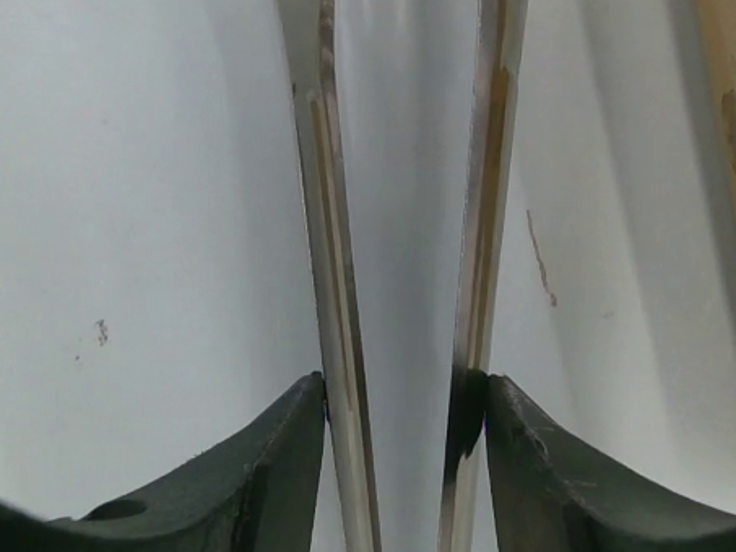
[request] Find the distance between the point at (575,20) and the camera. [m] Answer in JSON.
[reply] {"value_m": 0.155}
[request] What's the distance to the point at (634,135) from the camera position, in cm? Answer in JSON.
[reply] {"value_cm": 15.2}
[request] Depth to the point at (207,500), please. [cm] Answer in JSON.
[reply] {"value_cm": 7.9}
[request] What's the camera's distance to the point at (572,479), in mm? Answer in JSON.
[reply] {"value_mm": 83}
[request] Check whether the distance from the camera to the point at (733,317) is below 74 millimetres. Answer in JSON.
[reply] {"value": false}
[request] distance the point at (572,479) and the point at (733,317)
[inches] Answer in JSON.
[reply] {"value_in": 3.6}
